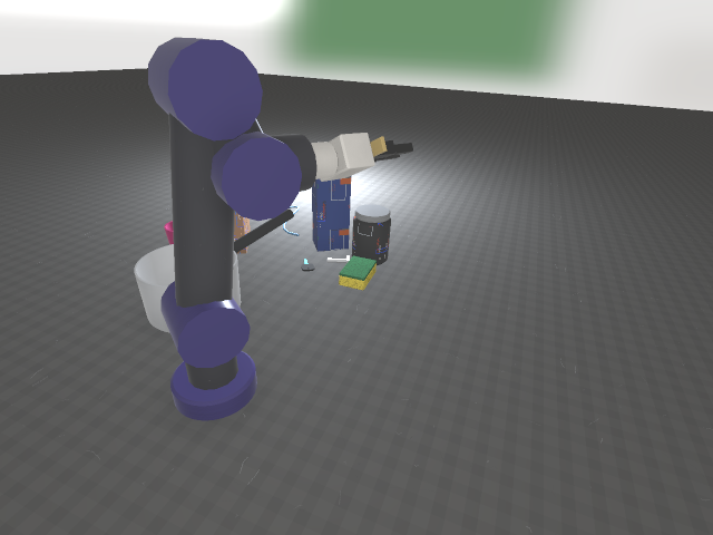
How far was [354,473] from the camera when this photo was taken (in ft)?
1.58

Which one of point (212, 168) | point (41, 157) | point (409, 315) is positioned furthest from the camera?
point (41, 157)

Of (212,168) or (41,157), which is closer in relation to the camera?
(212,168)

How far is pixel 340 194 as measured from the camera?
0.92m

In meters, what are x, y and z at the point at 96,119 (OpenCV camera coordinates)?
(-1.458, -0.827, 2.270)

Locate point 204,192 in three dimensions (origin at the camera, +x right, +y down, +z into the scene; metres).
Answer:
(-0.158, -0.078, 0.421)

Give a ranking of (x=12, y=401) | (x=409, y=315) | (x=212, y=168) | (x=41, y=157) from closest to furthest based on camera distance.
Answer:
(x=212, y=168), (x=12, y=401), (x=409, y=315), (x=41, y=157)

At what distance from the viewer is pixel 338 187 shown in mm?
915

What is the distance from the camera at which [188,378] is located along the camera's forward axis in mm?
546

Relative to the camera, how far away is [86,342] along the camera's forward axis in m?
0.66

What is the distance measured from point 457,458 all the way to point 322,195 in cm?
60.7

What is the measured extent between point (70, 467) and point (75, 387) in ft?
0.46

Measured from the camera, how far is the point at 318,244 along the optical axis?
0.97 m

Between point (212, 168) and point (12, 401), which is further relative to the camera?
point (12, 401)

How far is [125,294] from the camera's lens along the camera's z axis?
2.577 feet

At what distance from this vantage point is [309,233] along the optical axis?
107.0 cm

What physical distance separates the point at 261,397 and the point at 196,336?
0.514 ft

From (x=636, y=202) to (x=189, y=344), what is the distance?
1539 mm

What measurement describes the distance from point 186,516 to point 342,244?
0.66 meters

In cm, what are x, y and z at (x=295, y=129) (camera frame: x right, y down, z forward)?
(-34.0, -77.1, 226.9)

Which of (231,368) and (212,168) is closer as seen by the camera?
(212,168)

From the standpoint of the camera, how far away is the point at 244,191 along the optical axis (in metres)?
0.41

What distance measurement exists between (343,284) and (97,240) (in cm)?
62.6
